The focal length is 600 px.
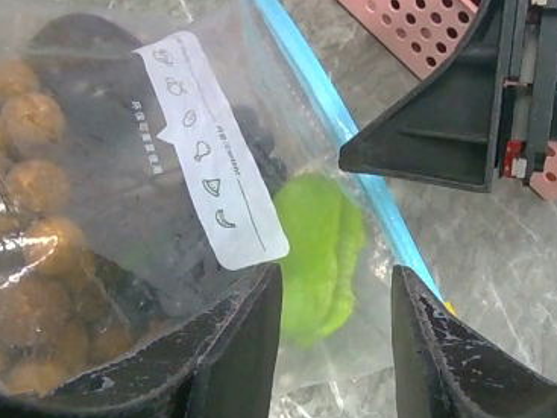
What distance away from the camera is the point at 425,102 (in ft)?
0.915

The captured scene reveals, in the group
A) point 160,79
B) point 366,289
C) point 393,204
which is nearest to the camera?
point 160,79

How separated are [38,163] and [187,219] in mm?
58

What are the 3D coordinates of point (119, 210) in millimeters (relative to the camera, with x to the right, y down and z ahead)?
(-61, 1, 240)

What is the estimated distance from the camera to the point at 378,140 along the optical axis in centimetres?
29.1

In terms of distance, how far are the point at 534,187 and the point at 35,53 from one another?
0.330m

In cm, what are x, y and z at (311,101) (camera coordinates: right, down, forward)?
(2.1, -6.7, 37.0)

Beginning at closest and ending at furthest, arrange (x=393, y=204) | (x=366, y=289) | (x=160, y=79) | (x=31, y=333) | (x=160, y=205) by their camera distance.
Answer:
(x=31, y=333), (x=160, y=205), (x=160, y=79), (x=366, y=289), (x=393, y=204)

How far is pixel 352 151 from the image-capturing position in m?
0.297

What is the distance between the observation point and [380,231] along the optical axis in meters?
0.341

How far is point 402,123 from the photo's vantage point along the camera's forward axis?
0.935ft

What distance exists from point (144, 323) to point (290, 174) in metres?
0.128

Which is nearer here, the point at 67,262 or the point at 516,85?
the point at 67,262

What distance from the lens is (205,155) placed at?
263 millimetres

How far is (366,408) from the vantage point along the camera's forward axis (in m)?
0.312

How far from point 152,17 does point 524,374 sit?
36.0cm

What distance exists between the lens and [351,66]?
1.388 ft

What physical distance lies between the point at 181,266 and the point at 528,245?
0.260 metres

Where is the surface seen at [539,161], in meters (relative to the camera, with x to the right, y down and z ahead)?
(0.123, -0.022, 0.266)

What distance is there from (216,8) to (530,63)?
8.94 inches

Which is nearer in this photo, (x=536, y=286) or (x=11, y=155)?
(x=11, y=155)

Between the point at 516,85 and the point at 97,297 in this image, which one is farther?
the point at 516,85

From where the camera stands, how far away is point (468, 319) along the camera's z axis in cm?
35.4
